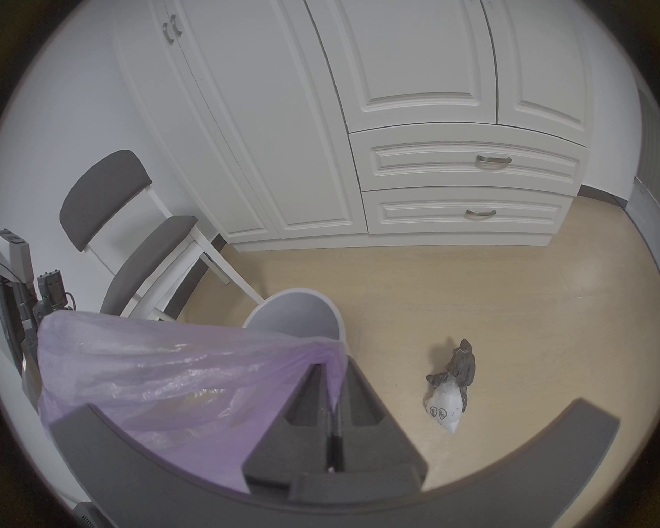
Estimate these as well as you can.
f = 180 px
The spot at x=344, y=286 has a depth from the camera of 0.65 meters.
Measured from the camera, the farther of the spot at x=228, y=304 and the spot at x=475, y=190 is the spot at x=228, y=304.
The spot at x=305, y=193 appears at a camera distance of 0.60 meters.
From where the picture was taken, the spot at x=407, y=153 is about 0.41 meters away.
Seen from the camera, the spot at x=349, y=119 lies at a depth of 0.38 meters.
The depth of the spot at x=260, y=121 is 0.42 meters.
The spot at x=349, y=119 and the spot at x=228, y=304 sit about 0.85 meters from each other.
